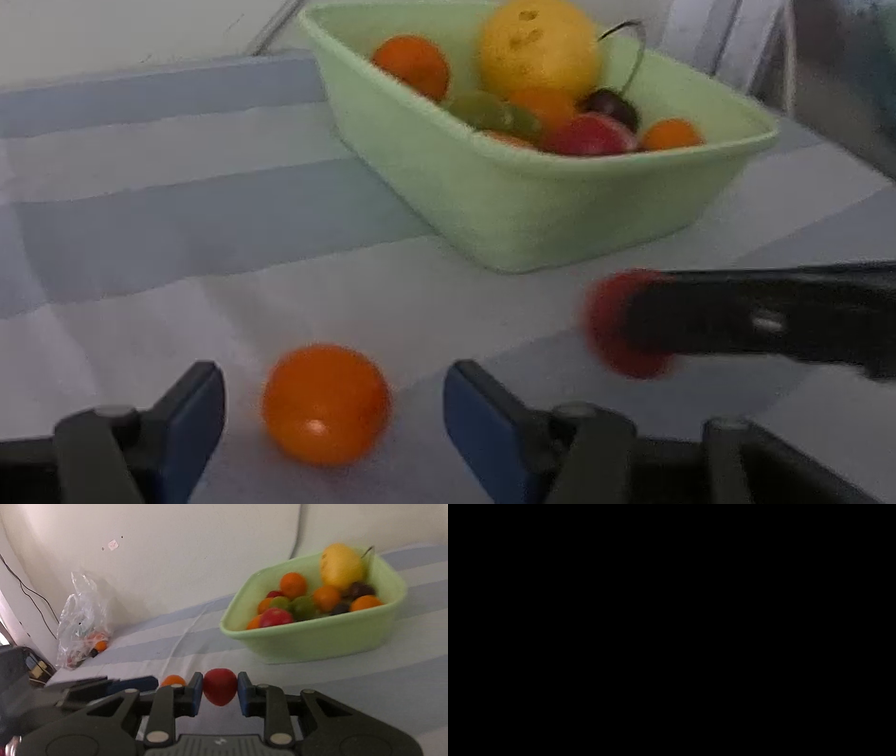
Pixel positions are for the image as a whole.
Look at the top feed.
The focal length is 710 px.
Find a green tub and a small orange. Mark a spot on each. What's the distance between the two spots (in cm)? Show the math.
Green tub: at (564, 216), depth: about 22.3 cm
Small orange: at (325, 405), depth: about 15.4 cm
Gap across the image: about 8.7 cm
Depth gap = 22.3 - 15.4 = 6.9 cm
Straight-line distance = sqrt(gap across the image^2 + depth gap^2) = sqrt(8.7^2 + 6.9^2) = 11.1 cm
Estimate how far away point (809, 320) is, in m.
0.116
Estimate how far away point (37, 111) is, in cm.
30.4
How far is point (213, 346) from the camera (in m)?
0.193
